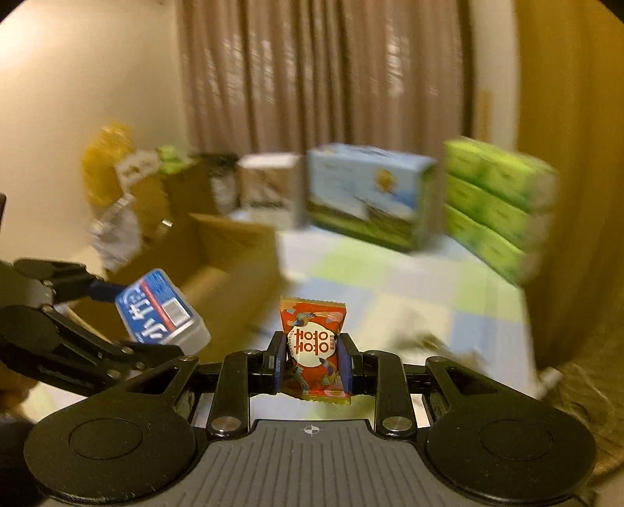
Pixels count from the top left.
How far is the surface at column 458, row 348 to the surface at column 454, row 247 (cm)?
32.5cm.
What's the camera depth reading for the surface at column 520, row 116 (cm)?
45.8cm.
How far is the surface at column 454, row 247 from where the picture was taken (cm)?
65.1cm.
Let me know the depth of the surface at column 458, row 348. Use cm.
40.6cm.
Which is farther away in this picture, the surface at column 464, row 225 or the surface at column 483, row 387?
The surface at column 464, row 225.
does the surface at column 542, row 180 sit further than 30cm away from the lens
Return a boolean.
True
